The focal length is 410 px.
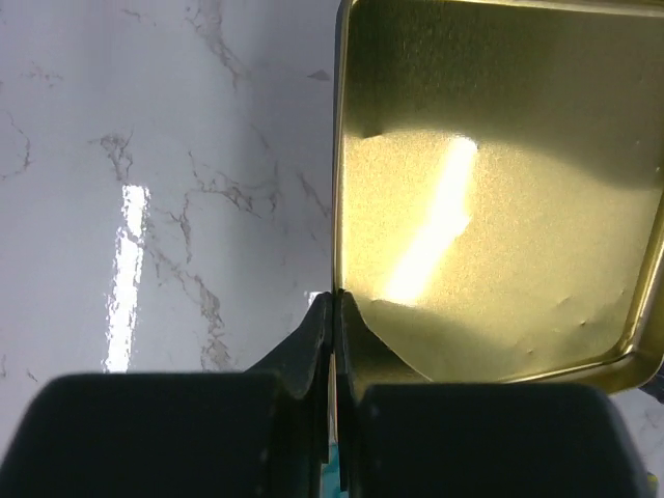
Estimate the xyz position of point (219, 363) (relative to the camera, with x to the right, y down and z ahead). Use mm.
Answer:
(-71, 68, 243)

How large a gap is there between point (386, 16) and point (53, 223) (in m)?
0.18

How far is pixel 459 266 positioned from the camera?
0.18 metres

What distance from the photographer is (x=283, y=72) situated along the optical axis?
21.6 centimetres

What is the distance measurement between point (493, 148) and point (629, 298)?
0.402 ft

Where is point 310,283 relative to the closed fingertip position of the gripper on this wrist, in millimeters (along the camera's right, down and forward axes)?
(-15, 2, 100)

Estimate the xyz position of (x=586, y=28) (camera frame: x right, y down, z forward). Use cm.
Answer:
(9.9, -8.8, 15.9)

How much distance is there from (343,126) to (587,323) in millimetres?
166

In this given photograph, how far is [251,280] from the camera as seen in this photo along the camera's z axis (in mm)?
237

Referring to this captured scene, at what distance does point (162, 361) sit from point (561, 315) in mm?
218

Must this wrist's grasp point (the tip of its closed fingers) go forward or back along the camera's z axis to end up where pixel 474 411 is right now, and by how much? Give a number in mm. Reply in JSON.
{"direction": "back", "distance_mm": 118}

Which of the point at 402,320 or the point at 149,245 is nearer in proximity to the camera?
the point at 402,320

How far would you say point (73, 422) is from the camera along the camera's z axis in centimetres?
3.1

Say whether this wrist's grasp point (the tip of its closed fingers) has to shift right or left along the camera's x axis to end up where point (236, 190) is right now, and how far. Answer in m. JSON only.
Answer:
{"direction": "left", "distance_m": 0.054}

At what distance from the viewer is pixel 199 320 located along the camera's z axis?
0.766 feet

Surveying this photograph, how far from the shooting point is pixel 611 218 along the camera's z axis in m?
0.19

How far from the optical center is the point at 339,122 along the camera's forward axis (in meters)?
0.14

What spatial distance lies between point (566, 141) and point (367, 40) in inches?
3.90

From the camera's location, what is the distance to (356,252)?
0.16m

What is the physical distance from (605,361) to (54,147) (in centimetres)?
30.4

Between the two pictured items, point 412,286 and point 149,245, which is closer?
point 412,286

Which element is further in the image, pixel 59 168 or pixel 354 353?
pixel 59 168

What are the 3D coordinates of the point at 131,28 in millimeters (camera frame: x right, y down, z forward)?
(-98, -106, 191)

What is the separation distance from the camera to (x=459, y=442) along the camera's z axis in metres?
0.03

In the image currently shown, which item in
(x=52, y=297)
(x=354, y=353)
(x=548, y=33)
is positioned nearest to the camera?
(x=354, y=353)

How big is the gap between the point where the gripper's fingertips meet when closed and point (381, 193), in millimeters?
44

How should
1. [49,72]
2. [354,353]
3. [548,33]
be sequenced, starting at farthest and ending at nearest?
[49,72], [548,33], [354,353]
